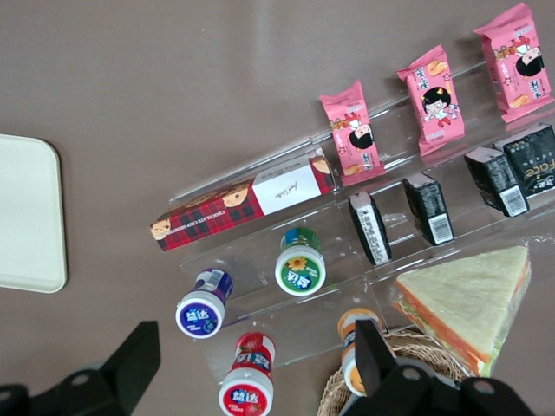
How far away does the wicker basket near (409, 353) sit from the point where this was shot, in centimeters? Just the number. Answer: 54.7
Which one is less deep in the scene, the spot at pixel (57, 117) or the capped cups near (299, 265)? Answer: capped cups near (299, 265)
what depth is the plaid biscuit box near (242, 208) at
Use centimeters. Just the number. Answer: 40.7
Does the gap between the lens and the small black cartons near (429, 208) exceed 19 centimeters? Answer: yes
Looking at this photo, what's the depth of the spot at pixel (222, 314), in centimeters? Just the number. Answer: 38.8
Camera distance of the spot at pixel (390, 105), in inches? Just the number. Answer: 18.5
